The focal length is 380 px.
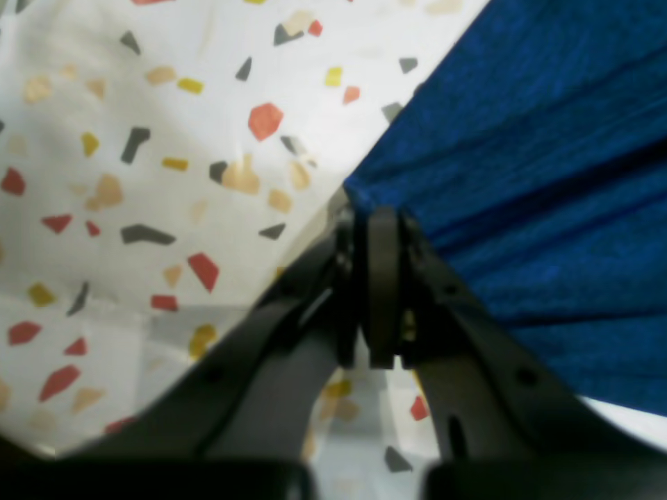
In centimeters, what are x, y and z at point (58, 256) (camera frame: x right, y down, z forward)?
(-10.2, 0.3, 15.1)

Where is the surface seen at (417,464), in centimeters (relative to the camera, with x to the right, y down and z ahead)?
(2.9, 7.3, 12.6)

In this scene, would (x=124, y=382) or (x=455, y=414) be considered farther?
(x=124, y=382)

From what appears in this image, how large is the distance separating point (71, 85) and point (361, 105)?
0.110 meters

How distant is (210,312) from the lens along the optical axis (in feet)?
0.472

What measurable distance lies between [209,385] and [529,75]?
0.135 metres

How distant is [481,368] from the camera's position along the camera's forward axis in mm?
63

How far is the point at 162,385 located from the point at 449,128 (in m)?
0.133

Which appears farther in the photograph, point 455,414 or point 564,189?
point 564,189

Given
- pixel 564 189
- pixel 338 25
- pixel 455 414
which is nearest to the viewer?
pixel 455 414

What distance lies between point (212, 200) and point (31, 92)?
7.9 cm

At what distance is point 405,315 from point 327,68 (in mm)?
98

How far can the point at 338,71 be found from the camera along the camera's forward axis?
14.2 centimetres

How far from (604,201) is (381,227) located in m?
0.082

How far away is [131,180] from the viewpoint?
0.494 feet

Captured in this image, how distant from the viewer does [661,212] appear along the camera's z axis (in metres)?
0.120

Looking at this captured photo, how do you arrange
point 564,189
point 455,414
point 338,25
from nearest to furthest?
point 455,414 < point 564,189 < point 338,25

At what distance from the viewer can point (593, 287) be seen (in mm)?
122

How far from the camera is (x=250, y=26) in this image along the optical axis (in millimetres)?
148

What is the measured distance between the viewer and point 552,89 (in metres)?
0.123

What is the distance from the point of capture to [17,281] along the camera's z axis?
0.150 m

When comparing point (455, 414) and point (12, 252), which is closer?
point (455, 414)

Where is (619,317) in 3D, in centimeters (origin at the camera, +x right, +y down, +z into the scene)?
(10.1, 2.4, 12.2)
